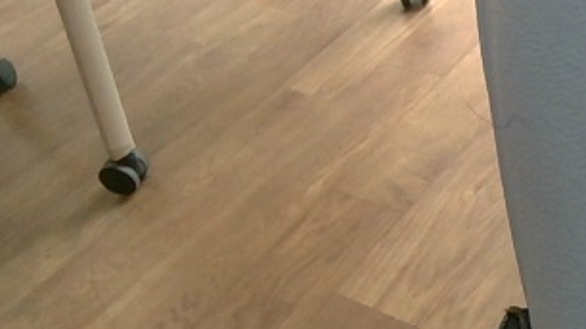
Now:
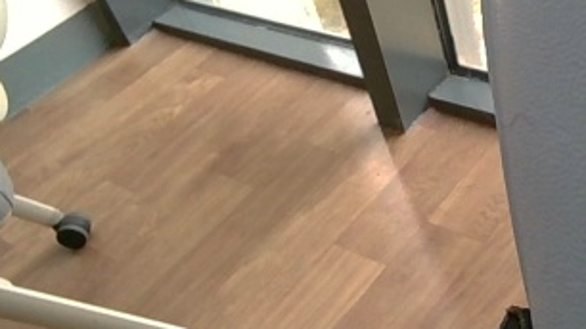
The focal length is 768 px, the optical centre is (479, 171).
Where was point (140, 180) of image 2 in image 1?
hidden
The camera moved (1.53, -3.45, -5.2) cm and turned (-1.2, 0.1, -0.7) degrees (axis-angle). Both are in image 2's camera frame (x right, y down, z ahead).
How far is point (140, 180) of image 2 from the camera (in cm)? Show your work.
Match in image 1: hidden, so can't triangulate
Estimated depth ≈ 132.3 cm
